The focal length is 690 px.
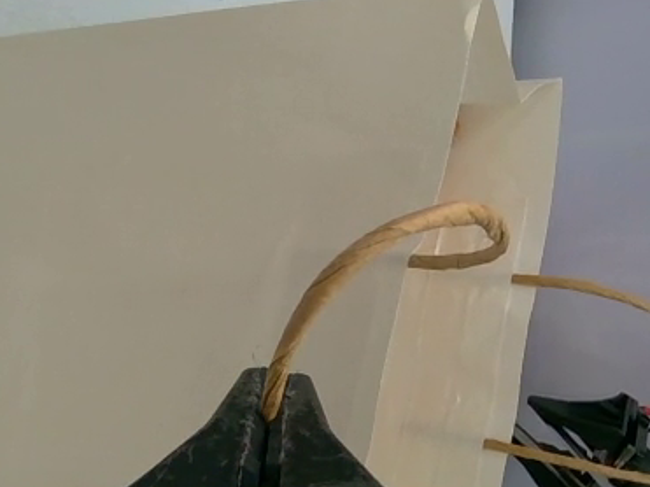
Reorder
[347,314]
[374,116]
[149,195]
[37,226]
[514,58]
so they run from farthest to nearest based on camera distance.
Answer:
[514,58]
[37,226]
[149,195]
[374,116]
[347,314]

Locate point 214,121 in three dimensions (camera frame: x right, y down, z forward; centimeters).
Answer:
(-3.9, -4.2, 24.6)

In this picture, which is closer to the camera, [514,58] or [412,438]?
[412,438]

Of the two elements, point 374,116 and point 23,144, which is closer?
point 374,116

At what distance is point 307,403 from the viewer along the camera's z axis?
0.12 metres

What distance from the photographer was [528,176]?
308mm

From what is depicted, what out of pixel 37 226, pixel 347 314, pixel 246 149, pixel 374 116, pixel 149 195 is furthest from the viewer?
pixel 37 226

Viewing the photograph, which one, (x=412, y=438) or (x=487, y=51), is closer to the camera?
(x=487, y=51)

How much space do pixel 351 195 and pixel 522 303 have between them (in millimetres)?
130

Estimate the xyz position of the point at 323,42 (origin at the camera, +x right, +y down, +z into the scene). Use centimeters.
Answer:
(-0.1, -6.4, 22.7)

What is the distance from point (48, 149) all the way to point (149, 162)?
66 millimetres

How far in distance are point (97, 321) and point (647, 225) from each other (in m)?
0.73

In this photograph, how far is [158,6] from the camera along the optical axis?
0.51 metres

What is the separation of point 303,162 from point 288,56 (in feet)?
0.13

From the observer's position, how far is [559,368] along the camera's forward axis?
869 mm

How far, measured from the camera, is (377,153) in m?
0.20

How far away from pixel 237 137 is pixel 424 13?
2.86 inches

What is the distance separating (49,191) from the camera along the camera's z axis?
0.958 feet

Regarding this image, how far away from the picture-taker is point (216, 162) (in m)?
0.24

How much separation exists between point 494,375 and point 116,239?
0.17m

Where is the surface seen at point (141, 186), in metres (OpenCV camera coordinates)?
(-0.070, -0.021, 0.261)

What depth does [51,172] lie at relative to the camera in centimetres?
29.4

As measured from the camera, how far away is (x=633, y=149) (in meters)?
0.83
